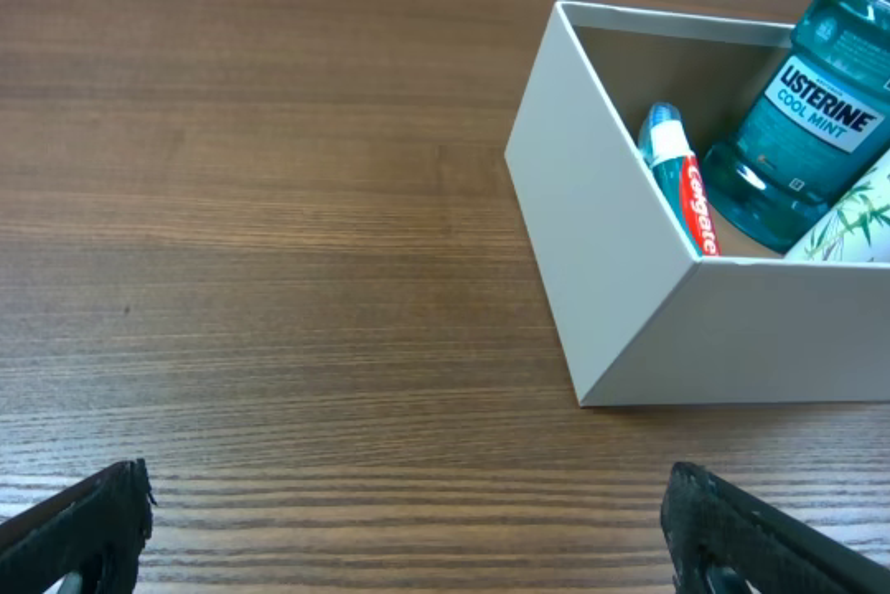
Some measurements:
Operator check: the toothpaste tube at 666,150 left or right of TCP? Right.
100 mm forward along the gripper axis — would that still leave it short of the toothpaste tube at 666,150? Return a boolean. True
